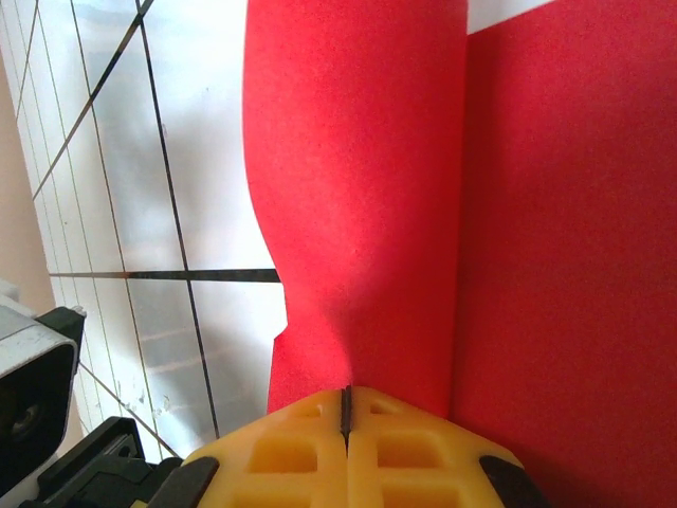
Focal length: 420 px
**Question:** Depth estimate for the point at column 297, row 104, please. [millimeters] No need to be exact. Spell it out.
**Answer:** eighty-five millimetres

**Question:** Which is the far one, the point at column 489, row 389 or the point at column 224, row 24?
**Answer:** the point at column 224, row 24

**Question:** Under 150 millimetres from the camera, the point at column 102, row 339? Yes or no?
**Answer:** no

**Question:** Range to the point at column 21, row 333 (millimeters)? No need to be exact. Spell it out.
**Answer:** one hundred one millimetres

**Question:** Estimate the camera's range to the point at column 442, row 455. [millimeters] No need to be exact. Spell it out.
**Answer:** sixty-five millimetres

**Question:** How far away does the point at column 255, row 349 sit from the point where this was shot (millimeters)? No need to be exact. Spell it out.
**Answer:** one hundred thirty-two millimetres

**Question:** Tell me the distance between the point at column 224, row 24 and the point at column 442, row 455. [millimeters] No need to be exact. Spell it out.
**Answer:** one hundred fifteen millimetres

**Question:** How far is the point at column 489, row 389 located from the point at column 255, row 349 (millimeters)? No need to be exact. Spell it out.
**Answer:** eighty-one millimetres

